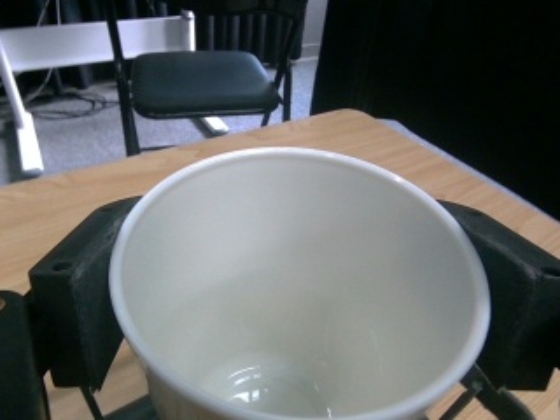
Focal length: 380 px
The distance from the camera to the white cup @ (298, 289) is eleven centimetres.
Comparing point (485, 90) and point (457, 167), the smaller distance from the camera belongs to point (457, 167).
Along the camera's viewing axis, point (487, 41) is one hundred seven centimetres out.
Of point (258, 231) and point (366, 77), the one in front from the camera's view is point (258, 231).
Point (518, 156) sits one hundred ten centimetres from the camera.
The distance of point (457, 167) from the white cup @ (298, 289) is about thirty-six centimetres.
The depth of point (314, 329) is twelve centimetres.
